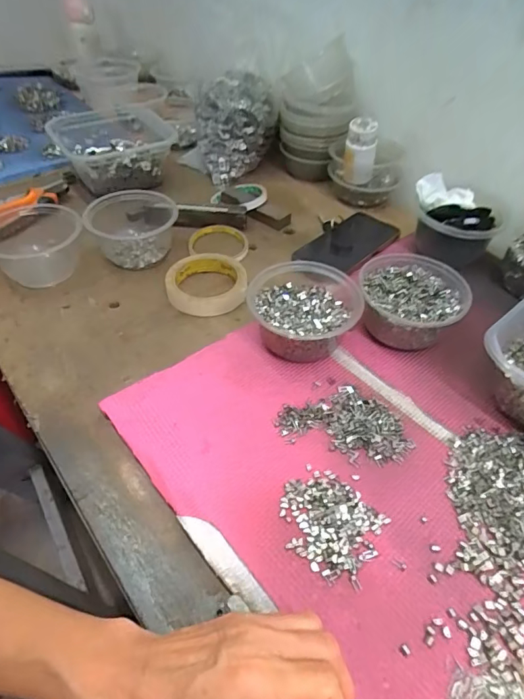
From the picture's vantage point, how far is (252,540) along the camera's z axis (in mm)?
349

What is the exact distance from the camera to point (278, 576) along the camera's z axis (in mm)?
334

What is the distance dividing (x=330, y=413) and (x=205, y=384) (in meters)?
0.126

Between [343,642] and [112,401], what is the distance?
278 millimetres

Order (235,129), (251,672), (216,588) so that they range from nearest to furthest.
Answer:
(251,672) < (216,588) < (235,129)

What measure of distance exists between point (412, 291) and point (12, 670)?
1.523 feet

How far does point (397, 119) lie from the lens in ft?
2.191

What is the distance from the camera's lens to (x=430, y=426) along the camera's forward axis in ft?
1.393

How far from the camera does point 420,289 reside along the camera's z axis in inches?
19.90

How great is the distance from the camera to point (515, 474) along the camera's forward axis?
38.7 centimetres

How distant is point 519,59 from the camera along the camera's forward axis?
1.823 feet

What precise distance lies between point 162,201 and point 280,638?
54.8cm

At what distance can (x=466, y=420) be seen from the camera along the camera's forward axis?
43.0cm

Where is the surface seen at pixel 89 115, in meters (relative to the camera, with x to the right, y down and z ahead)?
(-0.287, -0.388, 0.753)

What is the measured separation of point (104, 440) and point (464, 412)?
1.124ft

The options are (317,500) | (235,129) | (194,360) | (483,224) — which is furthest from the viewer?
(235,129)

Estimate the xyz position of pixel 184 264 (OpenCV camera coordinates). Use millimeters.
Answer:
(-98, -108, 575)

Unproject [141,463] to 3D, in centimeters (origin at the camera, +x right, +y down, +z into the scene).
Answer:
(-10.6, 10.0, 39.8)

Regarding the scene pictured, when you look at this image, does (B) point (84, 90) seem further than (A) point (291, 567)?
Yes

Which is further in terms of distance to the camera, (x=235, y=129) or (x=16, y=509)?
(x=16, y=509)

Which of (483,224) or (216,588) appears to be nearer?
(216,588)

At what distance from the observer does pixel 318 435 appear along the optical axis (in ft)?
1.362

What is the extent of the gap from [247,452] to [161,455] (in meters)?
0.075
